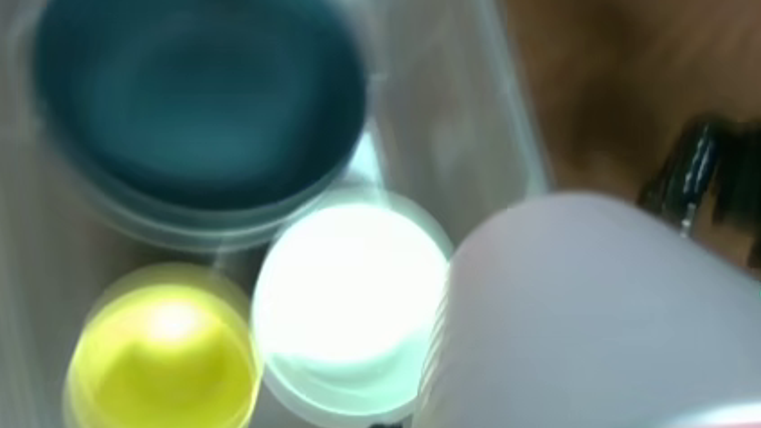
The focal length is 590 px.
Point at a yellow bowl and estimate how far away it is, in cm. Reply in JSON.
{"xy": [162, 385], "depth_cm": 27.0}
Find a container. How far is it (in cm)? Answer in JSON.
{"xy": [26, 254], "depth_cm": 34.8}
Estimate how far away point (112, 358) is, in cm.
25.6
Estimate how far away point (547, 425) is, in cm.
6.6
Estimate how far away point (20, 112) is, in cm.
35.8
